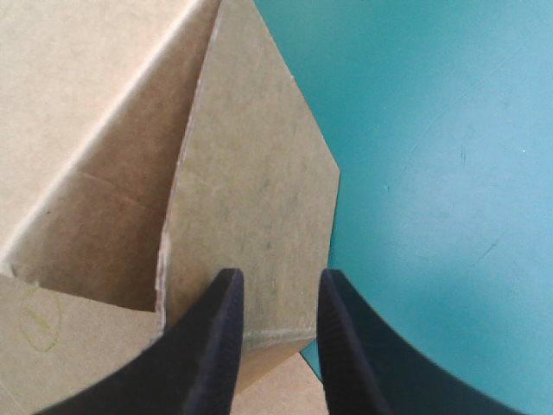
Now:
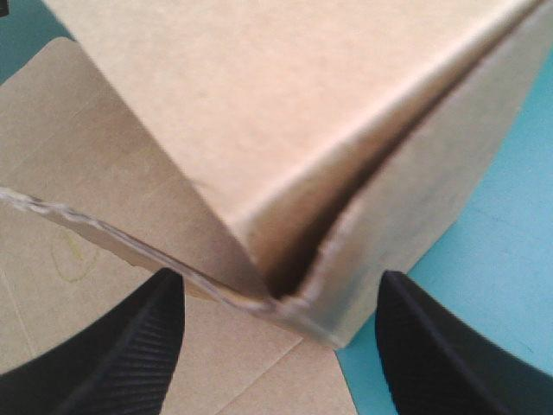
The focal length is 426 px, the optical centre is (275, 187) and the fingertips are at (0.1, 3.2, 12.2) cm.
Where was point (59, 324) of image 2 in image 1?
[48, 393]
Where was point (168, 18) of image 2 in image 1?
out of view
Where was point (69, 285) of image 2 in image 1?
[46, 354]
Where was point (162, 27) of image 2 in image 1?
out of view
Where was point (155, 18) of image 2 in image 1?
out of view
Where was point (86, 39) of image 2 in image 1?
out of view
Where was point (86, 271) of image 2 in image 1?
[56, 336]
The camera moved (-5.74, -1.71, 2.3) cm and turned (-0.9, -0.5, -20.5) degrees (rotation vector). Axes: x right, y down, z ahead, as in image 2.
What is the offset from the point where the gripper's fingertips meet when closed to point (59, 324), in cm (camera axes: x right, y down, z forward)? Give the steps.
Match in image 1: (48, 393)
Lens distortion: small
With the camera's turn undone = (48, 393) rotated by (0.9, 0.5, 20.5) degrees = (-2, 293)
Shift in x = -2 − 59 = -61 px
Pixels from centre = -2 − 275 = -277 px
Depth = (focal length × move right − pixels from centre × move ahead) ÷ shift = (426 × (-5.74) − (-277) × 2.3) ÷ (-61) = (-2445.24 − (-637.1)) ÷ (-61) = -1808.14 ÷ (-61) = 29.6 cm
Right of the camera ≈ -14.8 cm
Down from the camera ≈ 9.5 cm
Offset = (right, down, depth) − fingertips = (-14.8, 9.5, 29.6) − (0.1, 3.2, 12.2) = (-14.9, 6.3, 17.4) cm
Is that point where the fingertips would close? no
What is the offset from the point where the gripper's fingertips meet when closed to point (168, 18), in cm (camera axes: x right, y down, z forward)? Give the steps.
Match in image 1: out of view, so can't triangulate
Depth by eye ≈ 10.4 cm
Right of the camera = (x − centre x) × depth ÷ focal length = (168 − 275) × 10.4 ÷ 426 = -2.6 cm
Down from the camera = (y − centre y) × depth ÷ focal length = (18 − 187) × 10.4 ÷ 426 = -4.1 cm
Offset = (right, down, depth) − fingertips = (-2.6, -4.1, 10.4) − (0.1, 3.2, 12.2) = (-2.7, -7.3, -1.8) cm
Is that point where the fingertips would close? no
